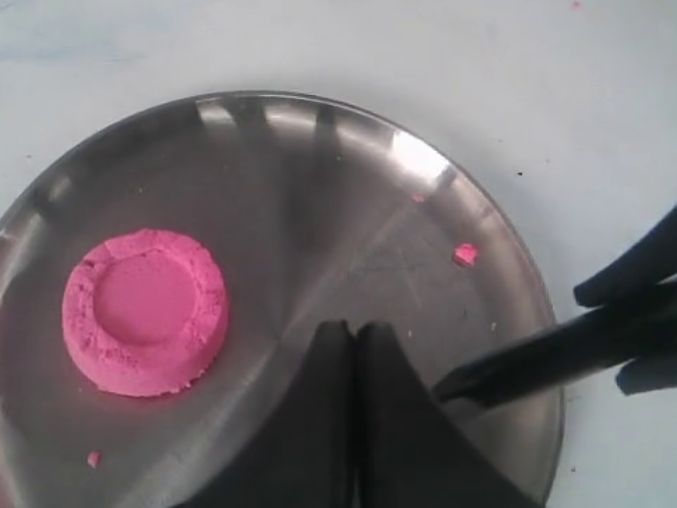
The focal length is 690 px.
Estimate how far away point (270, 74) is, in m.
0.395
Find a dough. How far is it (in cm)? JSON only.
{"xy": [144, 311], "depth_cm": 28.1}
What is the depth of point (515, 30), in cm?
45.4
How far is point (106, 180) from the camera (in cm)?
33.4
